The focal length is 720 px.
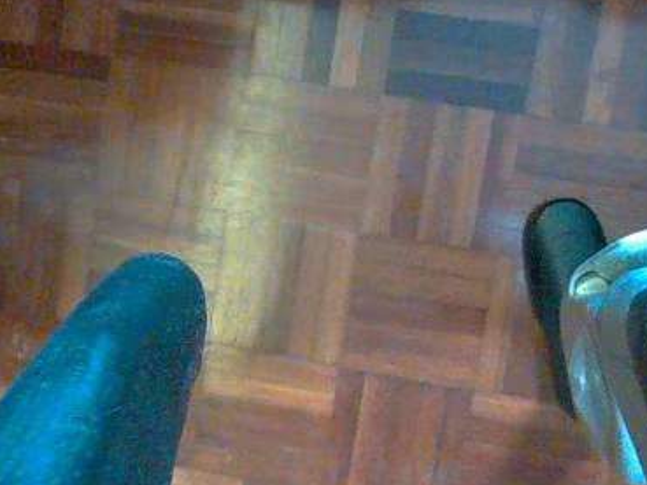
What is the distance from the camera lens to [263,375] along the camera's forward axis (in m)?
0.684

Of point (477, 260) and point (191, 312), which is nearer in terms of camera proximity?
point (191, 312)

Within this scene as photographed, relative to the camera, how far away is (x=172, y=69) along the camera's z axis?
26.43 inches

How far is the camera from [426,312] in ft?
2.153

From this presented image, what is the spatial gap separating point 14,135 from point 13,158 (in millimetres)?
22

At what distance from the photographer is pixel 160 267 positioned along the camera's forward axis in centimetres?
9.6

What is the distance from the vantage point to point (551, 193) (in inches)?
24.83

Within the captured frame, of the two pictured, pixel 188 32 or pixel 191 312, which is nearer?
pixel 191 312

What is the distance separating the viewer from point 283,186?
66.8 cm

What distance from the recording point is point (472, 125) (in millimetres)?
638

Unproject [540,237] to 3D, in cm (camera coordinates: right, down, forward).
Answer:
(19.1, -0.4, 61.0)

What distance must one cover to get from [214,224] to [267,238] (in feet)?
0.172

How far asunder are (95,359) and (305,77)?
60.9 cm

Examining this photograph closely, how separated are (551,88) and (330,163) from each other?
0.212 m

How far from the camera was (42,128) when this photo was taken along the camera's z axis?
69.6 centimetres

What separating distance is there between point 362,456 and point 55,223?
1.236 feet

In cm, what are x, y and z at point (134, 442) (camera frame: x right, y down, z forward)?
(-1.8, 2.0, 6.9)

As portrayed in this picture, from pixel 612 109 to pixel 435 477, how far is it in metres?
0.382

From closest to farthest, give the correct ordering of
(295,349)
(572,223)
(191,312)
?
(191,312), (572,223), (295,349)

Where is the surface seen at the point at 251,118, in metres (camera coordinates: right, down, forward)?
(-0.067, -0.116, 0.665)

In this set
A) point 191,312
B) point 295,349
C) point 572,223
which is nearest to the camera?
point 191,312

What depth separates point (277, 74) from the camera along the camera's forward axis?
0.659m
